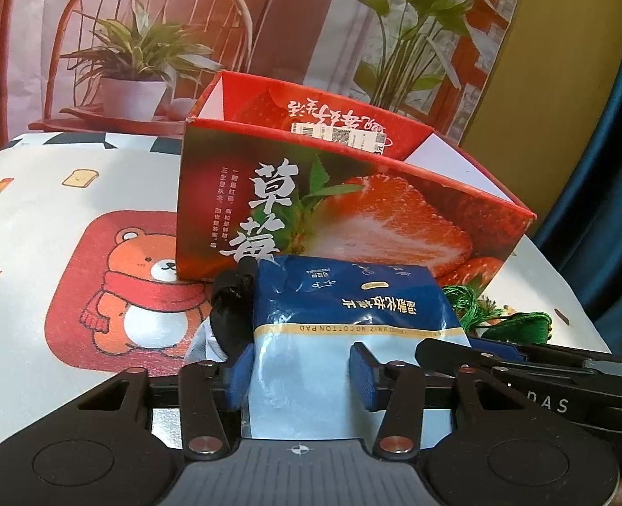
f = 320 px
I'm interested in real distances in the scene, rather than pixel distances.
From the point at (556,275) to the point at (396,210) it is 50.2 centimetres.
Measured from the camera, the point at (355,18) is 47.3 centimetres away.
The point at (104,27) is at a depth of 38.0 centimetres.
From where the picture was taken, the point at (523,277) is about 43.9 centimetres away.
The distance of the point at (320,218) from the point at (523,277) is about 40.9 centimetres.
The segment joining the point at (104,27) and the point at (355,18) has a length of 45.7 centimetres.
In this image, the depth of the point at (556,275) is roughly 49.1 centimetres.
